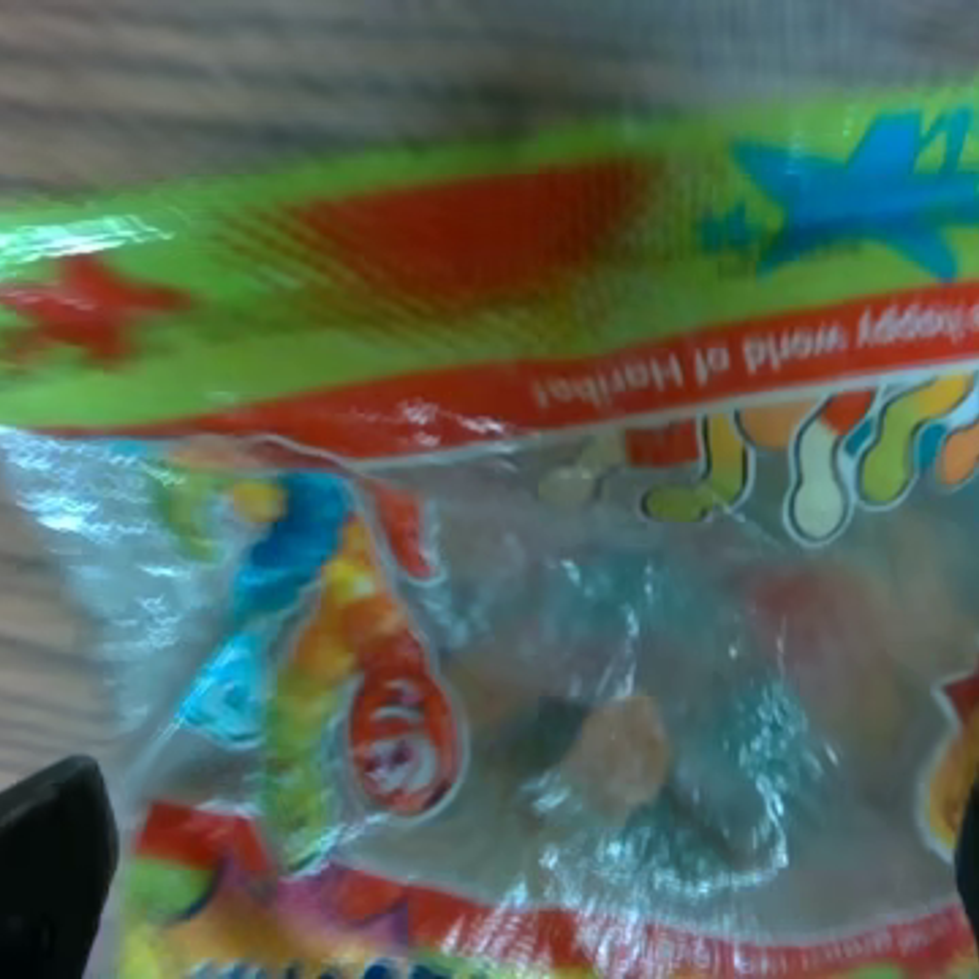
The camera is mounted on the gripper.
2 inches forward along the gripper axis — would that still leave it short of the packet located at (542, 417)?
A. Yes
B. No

B.

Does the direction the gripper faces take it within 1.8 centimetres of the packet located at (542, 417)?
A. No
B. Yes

A.

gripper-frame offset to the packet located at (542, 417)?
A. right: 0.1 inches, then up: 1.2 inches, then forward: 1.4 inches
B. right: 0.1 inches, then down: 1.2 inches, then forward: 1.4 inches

A.

